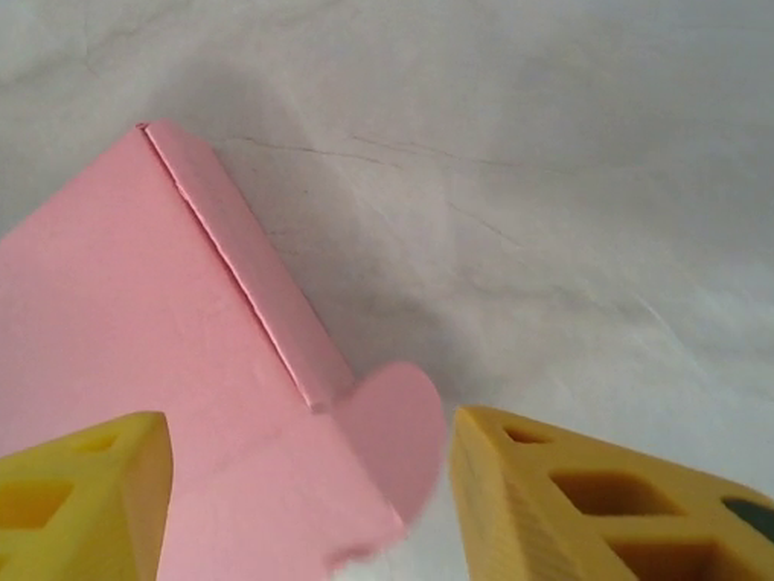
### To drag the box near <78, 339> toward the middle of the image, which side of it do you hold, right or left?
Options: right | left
right

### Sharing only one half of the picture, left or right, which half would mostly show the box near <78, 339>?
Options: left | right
left

